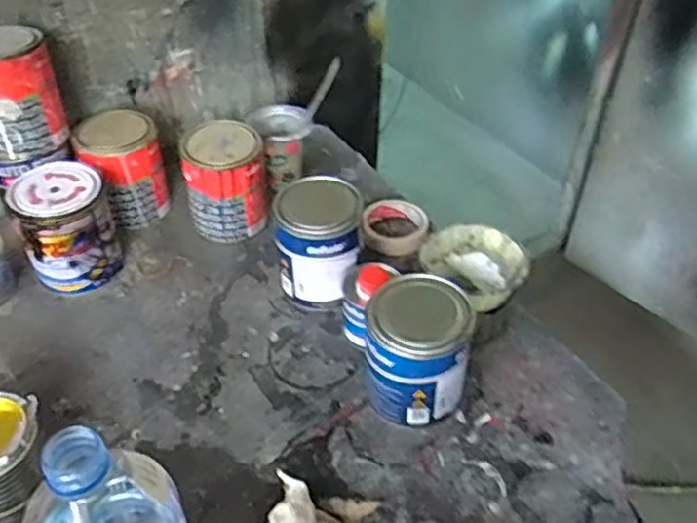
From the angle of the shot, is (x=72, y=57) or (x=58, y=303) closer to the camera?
(x=58, y=303)

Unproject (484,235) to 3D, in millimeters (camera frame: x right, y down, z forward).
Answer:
(172, -33, 840)

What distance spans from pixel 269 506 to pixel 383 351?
7.47 inches

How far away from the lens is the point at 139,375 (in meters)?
0.777

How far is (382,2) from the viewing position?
116.0 centimetres

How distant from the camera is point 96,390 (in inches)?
29.93

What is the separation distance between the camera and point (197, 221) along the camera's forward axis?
0.940m

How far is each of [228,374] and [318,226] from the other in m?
0.203

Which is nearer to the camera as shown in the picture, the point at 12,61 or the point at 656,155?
the point at 12,61

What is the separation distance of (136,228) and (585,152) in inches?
51.57

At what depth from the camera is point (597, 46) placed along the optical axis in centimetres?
192.2

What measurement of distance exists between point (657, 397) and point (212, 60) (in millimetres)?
1579

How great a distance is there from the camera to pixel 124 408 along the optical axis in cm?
74.4

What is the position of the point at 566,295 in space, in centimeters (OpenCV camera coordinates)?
(66.1, 10.2, 201.5)

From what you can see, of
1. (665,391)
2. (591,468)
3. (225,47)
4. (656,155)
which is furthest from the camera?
(665,391)

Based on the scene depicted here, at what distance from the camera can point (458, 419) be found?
734 mm

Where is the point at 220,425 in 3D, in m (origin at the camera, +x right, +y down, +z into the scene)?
(-0.140, 0.180, 0.732)

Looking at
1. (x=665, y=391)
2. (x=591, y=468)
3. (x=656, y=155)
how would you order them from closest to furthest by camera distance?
(x=591, y=468), (x=656, y=155), (x=665, y=391)

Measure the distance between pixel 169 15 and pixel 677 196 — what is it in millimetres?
1235

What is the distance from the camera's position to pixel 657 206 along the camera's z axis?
1.653 metres

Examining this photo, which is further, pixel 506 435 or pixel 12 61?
pixel 12 61

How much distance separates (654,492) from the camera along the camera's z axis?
5.415 ft

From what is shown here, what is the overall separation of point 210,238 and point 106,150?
180 mm
